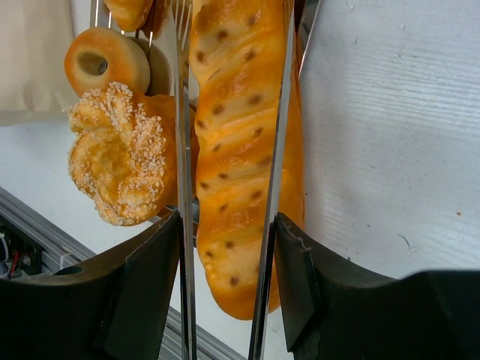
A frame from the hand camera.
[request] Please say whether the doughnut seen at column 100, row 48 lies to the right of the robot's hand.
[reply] No
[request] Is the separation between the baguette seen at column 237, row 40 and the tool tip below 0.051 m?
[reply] No
